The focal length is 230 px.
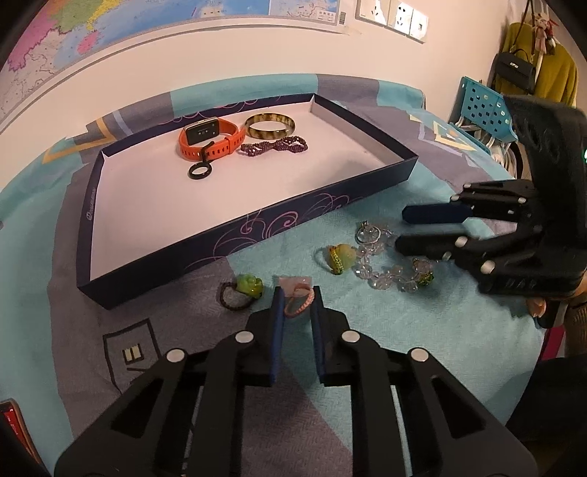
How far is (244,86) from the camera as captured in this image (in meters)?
0.290

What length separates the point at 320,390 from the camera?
0.320 ft

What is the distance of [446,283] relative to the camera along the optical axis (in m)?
0.143

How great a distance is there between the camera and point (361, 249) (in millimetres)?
156

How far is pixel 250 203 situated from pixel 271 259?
0.175 feet

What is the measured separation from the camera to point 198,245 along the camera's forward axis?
11.9cm

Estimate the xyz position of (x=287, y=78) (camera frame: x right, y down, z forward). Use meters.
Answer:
(-0.014, -0.269, 0.315)

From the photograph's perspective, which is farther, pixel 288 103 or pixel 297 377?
pixel 288 103

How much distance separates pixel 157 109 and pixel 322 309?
1.099 feet

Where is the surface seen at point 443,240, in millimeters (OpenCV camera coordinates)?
(97, 2, 124)

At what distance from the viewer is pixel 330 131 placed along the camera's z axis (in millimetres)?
265

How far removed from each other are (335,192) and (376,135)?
128 millimetres

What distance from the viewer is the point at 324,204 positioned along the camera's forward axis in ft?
0.523

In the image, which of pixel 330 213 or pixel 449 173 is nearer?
pixel 330 213

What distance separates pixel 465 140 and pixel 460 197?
35.5cm

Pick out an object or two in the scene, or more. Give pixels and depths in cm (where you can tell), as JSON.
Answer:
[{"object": "orange watch", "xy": [211, 141], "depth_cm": 18.9}, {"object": "black ring", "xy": [200, 171]}, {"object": "purple bead chain", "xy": [275, 146]}, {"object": "navy tray", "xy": [257, 235], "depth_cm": 14.3}, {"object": "pink hair clip", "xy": [299, 299], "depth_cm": 11.9}, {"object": "bangle", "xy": [270, 126]}]

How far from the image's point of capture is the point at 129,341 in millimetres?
97

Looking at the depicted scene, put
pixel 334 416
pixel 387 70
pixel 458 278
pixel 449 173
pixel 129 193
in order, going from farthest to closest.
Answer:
pixel 387 70 → pixel 449 173 → pixel 129 193 → pixel 458 278 → pixel 334 416
